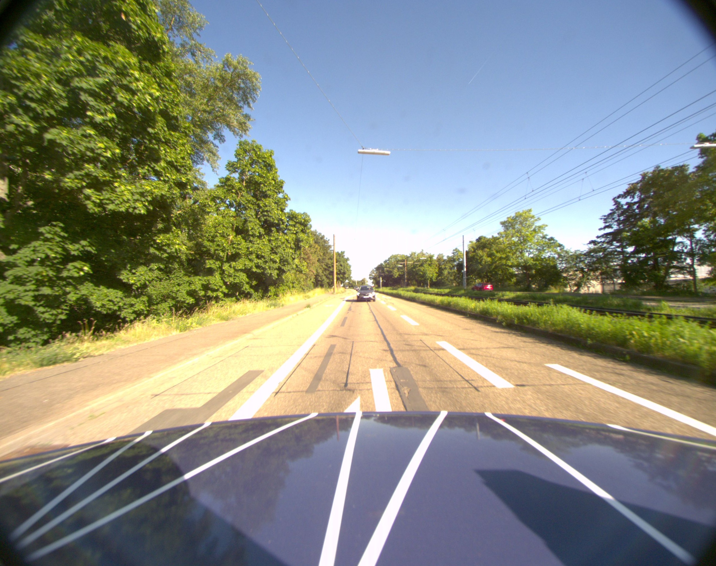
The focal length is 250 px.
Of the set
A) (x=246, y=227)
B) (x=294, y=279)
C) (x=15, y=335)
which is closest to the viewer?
(x=15, y=335)

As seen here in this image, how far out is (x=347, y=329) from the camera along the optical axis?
382 inches

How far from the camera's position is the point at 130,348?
6983mm

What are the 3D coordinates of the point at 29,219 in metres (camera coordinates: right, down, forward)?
(-11.81, -2.39, 8.99)

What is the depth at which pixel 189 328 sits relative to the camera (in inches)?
363

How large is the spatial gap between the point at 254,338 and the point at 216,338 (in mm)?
1178

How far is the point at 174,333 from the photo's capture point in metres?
8.73

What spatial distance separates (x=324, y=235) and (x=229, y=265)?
3768 centimetres

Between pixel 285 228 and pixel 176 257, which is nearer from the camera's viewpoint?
pixel 176 257

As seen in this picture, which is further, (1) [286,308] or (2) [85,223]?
(1) [286,308]

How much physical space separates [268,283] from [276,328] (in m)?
13.4

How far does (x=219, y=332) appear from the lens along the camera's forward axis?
9.42 meters

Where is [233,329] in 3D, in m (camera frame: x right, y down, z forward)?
(-4.96, 1.73, 9.92)

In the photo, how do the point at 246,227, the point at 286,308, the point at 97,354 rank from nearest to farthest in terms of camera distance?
1. the point at 97,354
2. the point at 246,227
3. the point at 286,308

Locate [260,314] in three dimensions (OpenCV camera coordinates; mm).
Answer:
(-6101, 1728, 15428)

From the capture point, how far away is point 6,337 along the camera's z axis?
6907 mm

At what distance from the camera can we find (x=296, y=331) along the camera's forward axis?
9.71m

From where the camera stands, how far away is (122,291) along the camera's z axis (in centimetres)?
978

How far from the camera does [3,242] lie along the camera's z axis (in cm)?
696

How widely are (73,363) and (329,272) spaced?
48.6 meters

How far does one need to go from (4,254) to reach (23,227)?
2.89 ft

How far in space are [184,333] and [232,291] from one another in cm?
856

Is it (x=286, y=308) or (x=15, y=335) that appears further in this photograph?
(x=286, y=308)
